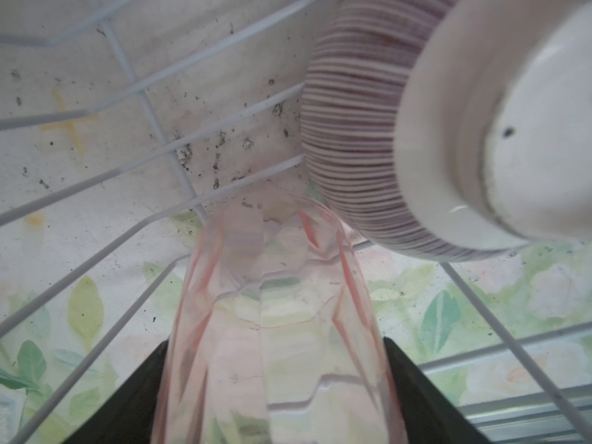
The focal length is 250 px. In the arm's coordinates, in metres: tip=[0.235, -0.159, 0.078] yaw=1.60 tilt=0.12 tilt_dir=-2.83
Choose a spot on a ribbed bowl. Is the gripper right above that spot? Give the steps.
Ribbed bowl: at (353, 154)
Where the gripper would land: (278, 259)
Gap right in the image ≈ 0.024 m
Gap up in the image ≈ 0.070 m
Image right, in the arm's axes = (cos(yaw), sin(yaw)) = (cos(1.60), sin(1.60)) = (-0.029, 1.000)
Image up, in the arm's axes = (-sin(yaw), cos(yaw)) = (-1.000, -0.029)
Move = gap right × image right + gap up × image up = 0.024 × (-0.029, 1.000) + 0.070 × (-1.000, -0.029) = (-0.071, 0.022) m
Goal = tip + move = (0.235, -0.159) + (-0.071, 0.022) = (0.164, -0.137) m
Distance to move = √((-0.071)² + 0.022²) = 0.074 m
Lined up (within 0.02 m)? 0.074 ≥ 0.02, so no
